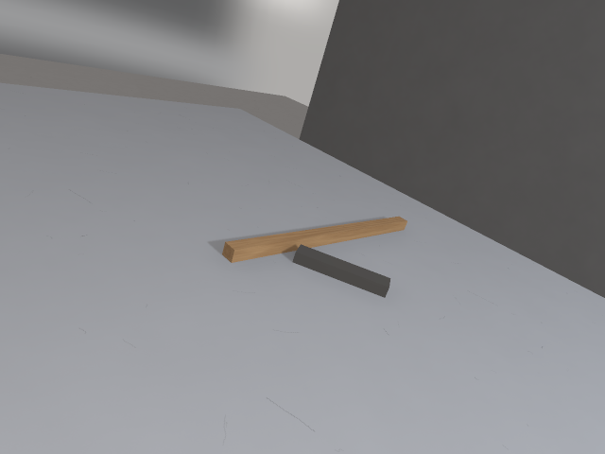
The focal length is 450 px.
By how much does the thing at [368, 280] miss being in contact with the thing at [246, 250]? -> 6 millimeters
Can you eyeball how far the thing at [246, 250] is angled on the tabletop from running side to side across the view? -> 44°
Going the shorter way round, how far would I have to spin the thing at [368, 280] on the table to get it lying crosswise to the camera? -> 14°
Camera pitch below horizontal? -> 23°
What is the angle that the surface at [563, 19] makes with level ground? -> 90°
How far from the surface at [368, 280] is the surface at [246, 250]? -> 110 millimeters
